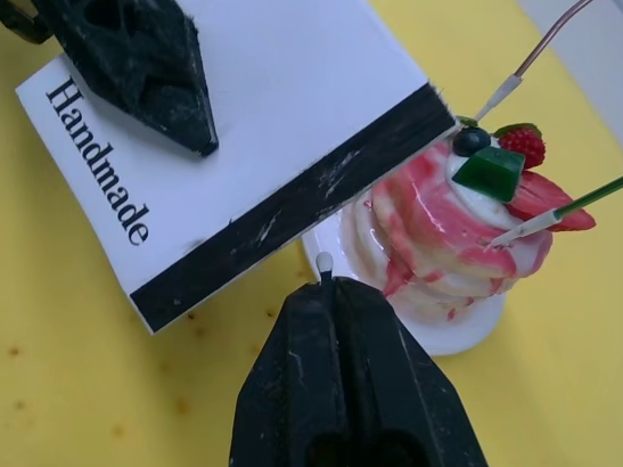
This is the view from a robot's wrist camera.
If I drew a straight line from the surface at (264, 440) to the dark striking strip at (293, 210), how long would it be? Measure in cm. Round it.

5 cm

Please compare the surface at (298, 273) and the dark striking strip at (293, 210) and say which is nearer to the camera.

the dark striking strip at (293, 210)

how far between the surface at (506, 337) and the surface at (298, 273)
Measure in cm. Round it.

13 cm

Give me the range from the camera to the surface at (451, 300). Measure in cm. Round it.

22 cm

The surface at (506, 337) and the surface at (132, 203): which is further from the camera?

the surface at (506, 337)

